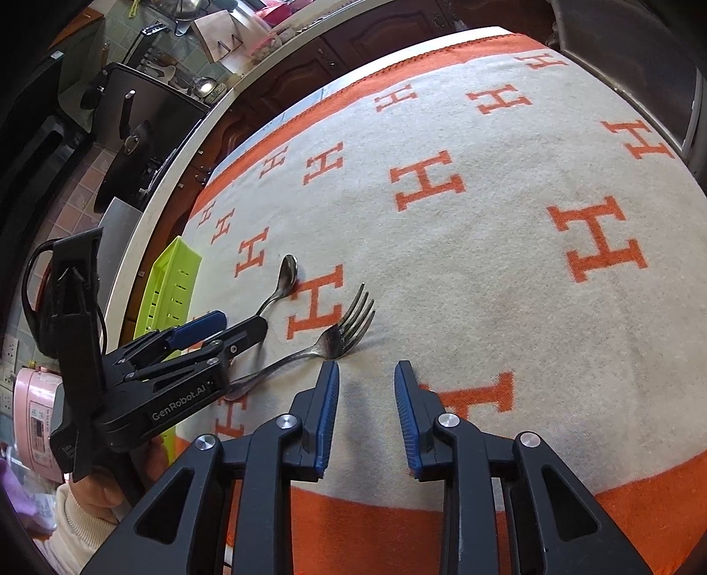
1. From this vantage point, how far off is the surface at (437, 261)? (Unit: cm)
14.3 cm
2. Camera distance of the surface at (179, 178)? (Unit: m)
0.474 m
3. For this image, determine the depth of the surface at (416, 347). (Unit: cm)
13.2 cm
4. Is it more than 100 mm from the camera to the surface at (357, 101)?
Yes
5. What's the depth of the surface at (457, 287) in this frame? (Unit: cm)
13.2 cm
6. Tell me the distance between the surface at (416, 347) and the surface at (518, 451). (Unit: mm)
76 mm
